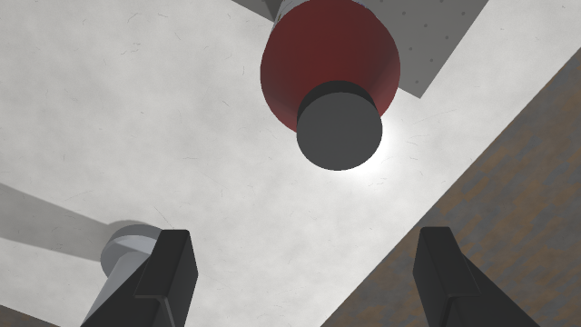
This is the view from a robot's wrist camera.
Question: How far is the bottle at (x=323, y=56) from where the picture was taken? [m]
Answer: 0.16 metres or so.

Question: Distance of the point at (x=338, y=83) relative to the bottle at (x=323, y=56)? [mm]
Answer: Straight line: 25 millimetres.

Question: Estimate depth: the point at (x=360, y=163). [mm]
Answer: About 147 millimetres from the camera.

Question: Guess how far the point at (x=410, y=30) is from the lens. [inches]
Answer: Approximately 13 inches.

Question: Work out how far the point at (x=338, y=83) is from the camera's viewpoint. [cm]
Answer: Maybe 14 centimetres.

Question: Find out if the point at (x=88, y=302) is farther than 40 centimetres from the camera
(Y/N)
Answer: Y.

